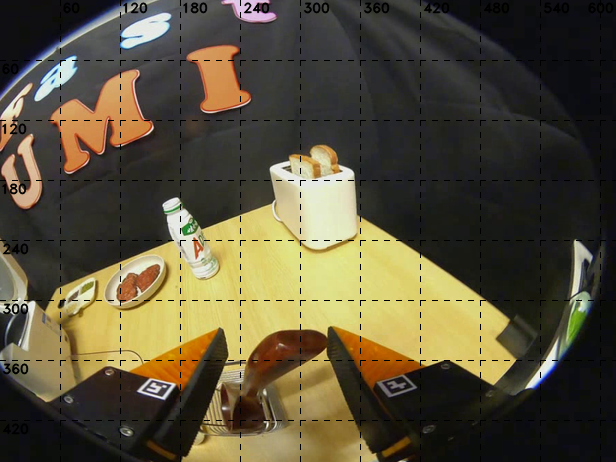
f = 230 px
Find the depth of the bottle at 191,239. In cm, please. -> 37.5 cm
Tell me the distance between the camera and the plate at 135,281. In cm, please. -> 42.9 cm
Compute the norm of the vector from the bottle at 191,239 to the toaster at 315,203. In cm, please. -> 24.3 cm
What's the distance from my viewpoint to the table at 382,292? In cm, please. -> 32.9 cm
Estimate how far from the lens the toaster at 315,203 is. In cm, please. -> 38.3 cm
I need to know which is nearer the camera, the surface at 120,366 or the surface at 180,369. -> the surface at 180,369
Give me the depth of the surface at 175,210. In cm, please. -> 35.0 cm
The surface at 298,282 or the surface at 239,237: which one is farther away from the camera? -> the surface at 239,237
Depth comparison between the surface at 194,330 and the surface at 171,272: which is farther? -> the surface at 171,272
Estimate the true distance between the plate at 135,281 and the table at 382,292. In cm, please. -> 56.8 cm
